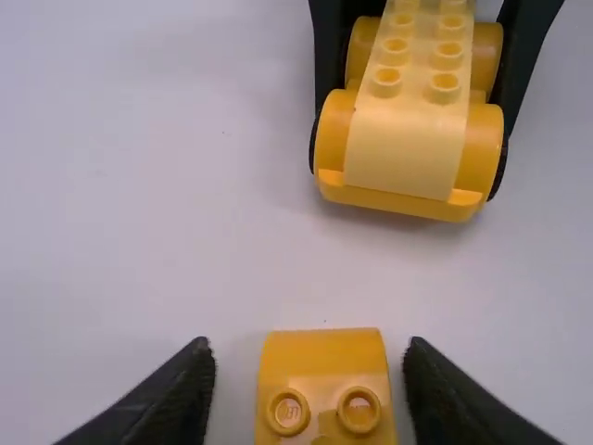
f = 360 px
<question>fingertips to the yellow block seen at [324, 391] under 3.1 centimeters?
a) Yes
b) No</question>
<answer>a</answer>
